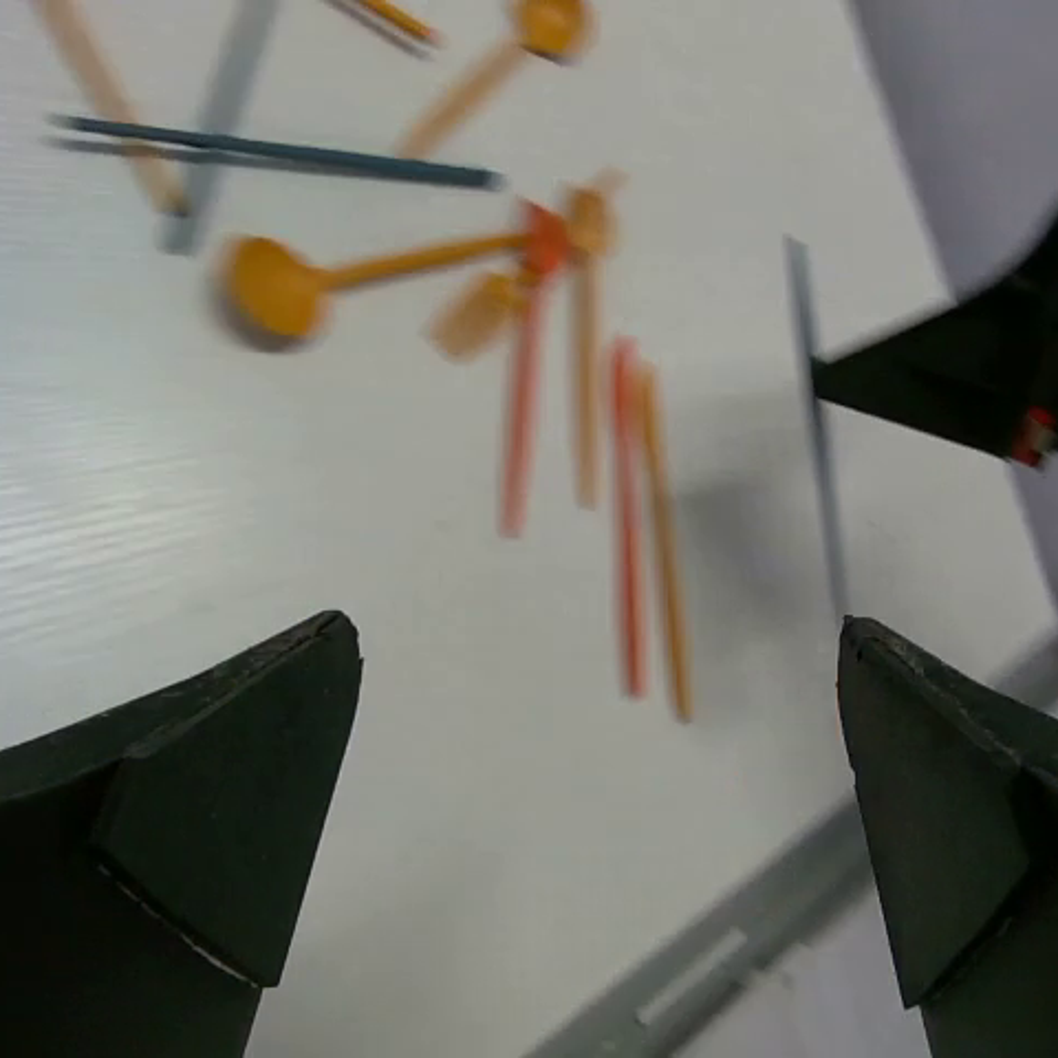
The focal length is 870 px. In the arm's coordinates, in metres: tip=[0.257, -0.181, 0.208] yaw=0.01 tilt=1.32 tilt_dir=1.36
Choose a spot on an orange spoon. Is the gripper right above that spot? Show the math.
Orange spoon: at (541, 38)
Spot straight below the gripper: (229, 736)
Gap right in the picture: about 0.095 m
Gap up in the picture: about 0.376 m
Picture right, in the arm's axes = (cos(yaw), sin(yaw)) = (cos(0.01), sin(0.01)) = (1.000, 0.010)
Picture up, in the arm's axes = (-sin(yaw), cos(yaw)) = (-0.010, 1.000)
Move = gap right * picture right + gap up * picture up = 0.095 * (1.000, 0.010) + 0.376 * (-0.010, 1.000) = (0.091, 0.377) m
Goal = tip + move = (0.257, -0.181) + (0.091, 0.377) = (0.348, 0.196) m
Distance to move = sqrt(0.091^2 + 0.377^2) = 0.388 m
Lined up (within 0.02 m)? 0.388 >= 0.02, so no
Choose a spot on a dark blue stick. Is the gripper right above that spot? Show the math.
Dark blue stick: at (389, 166)
Spot straight below the gripper: (229, 736)
Gap right in the picture: about 0.022 m
Gap up in the picture: about 0.246 m
Picture right, in the arm's axes = (cos(yaw), sin(yaw)) = (cos(0.01), sin(0.01)) = (1.000, 0.010)
Picture up, in the arm's axes = (-sin(yaw), cos(yaw)) = (-0.010, 1.000)
Move = gap right * picture right + gap up * picture up = 0.022 * (1.000, 0.010) + 0.246 * (-0.010, 1.000) = (0.020, 0.246) m
Goal = tip + move = (0.257, -0.181) + (0.020, 0.246) = (0.277, 0.065) m
Distance to move = sqrt(0.020^2 + 0.246^2) = 0.247 m
Lined up (within 0.02 m)? 0.247 >= 0.02, so no
